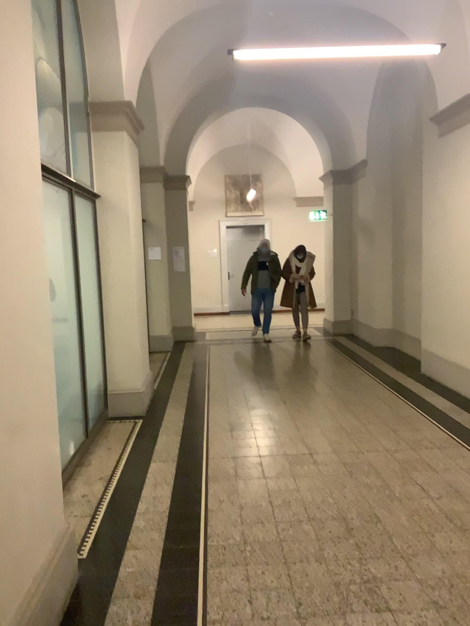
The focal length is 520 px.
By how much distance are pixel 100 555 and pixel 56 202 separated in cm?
238

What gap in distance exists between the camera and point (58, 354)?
3.84 metres

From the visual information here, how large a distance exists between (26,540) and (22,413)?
49 cm

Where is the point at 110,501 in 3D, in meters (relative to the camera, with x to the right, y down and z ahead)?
(-0.80, 1.26, 3.37)

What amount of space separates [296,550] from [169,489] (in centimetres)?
108

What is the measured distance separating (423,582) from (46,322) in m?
2.09

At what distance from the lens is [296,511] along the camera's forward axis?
10.4ft

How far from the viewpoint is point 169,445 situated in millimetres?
4297

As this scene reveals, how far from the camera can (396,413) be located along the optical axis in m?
4.86

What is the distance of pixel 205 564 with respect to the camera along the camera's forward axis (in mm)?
2656

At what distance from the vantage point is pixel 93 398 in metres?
4.86

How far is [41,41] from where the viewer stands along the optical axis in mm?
3592

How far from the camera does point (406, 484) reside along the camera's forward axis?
3.46 m

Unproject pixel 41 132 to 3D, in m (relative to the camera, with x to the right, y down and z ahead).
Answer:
(-1.39, -1.26, 3.78)

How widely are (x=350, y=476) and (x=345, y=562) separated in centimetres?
101

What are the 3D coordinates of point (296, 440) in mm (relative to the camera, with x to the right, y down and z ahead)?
(514, 1108, 4309)

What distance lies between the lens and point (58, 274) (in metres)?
3.80
